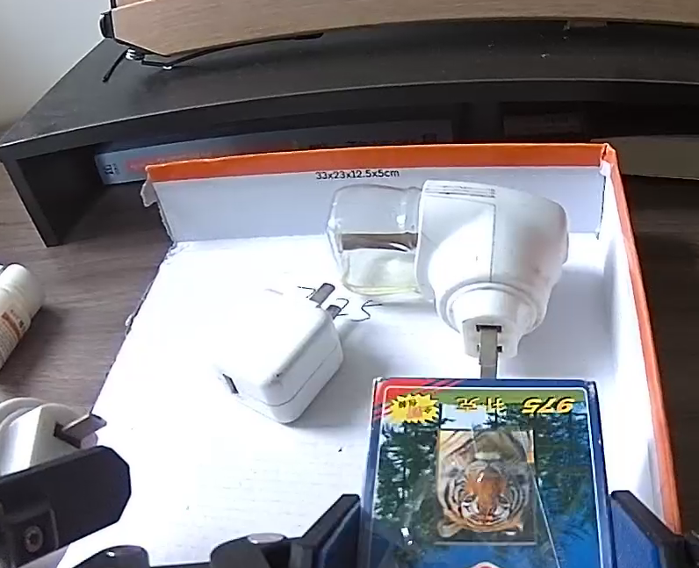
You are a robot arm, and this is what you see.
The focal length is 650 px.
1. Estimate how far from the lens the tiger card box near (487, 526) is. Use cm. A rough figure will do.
12 centimeters
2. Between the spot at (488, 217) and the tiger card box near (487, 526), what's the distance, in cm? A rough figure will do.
14 centimeters
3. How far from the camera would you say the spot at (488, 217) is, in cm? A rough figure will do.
24 centimeters
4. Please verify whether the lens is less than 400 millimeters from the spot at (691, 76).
yes
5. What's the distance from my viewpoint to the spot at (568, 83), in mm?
266 millimeters
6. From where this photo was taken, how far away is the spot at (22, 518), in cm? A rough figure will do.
11 centimeters
